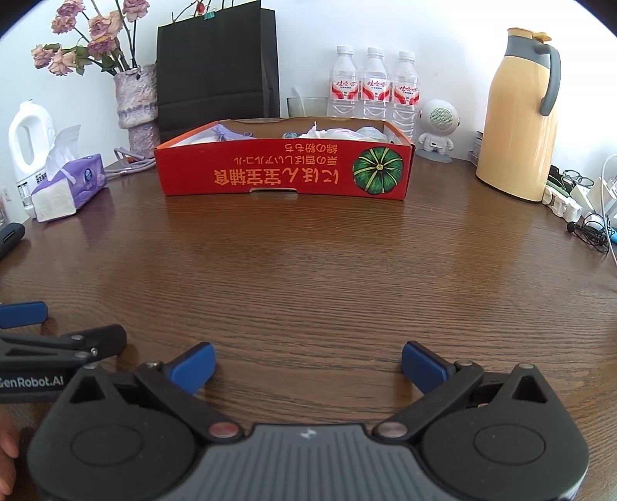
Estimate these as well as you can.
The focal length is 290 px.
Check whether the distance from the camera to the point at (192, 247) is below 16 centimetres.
No
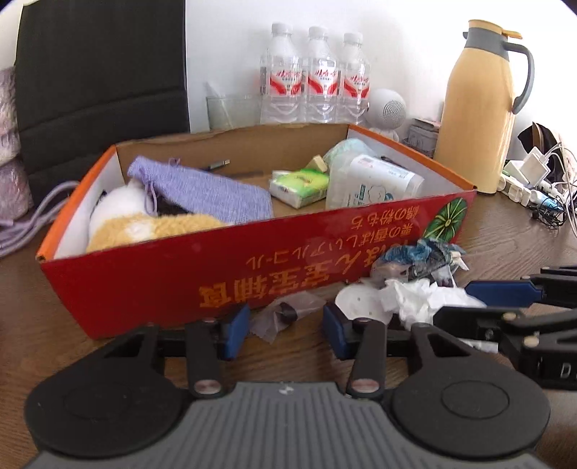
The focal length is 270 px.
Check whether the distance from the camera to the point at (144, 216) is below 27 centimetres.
Yes
